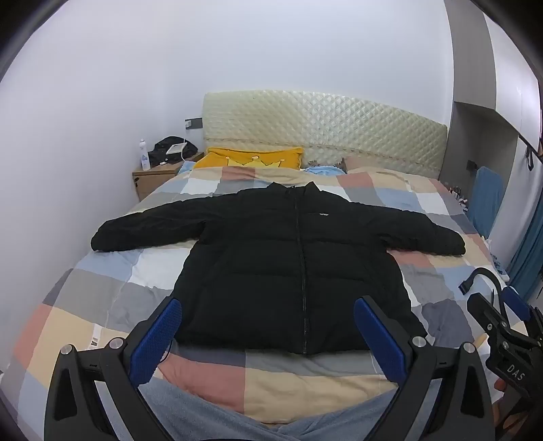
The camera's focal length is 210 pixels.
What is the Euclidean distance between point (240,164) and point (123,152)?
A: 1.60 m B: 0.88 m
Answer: B: 0.88 m
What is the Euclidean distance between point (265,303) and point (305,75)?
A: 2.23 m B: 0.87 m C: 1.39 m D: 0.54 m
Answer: C: 1.39 m
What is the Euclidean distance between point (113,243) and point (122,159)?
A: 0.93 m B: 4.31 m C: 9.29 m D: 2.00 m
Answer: A: 0.93 m
